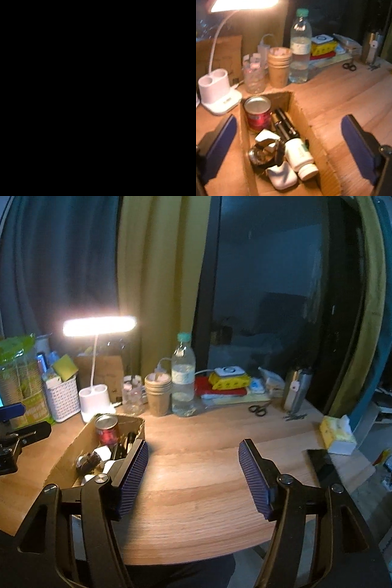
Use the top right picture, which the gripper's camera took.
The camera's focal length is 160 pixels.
the cardboard box at <330, 178> ↔ the surface at <287, 177> distance:
75 mm.
distance the surface at <391, 47> to the surface at <227, 133>:
1372 mm.
sensor-to-cardboard box at <330, 178> distance:
231 mm.
the surface at <260, 3> depth:
257 mm.
